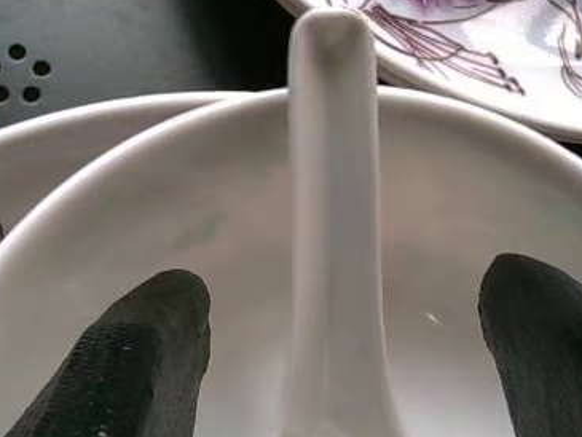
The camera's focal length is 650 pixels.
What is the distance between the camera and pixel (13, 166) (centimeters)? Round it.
12 cm
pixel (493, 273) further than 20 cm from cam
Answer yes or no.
no
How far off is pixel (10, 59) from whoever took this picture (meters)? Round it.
0.16 m
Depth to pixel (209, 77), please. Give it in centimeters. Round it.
16 cm
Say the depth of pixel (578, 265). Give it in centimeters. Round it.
12 cm
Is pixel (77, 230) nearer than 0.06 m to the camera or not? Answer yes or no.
no
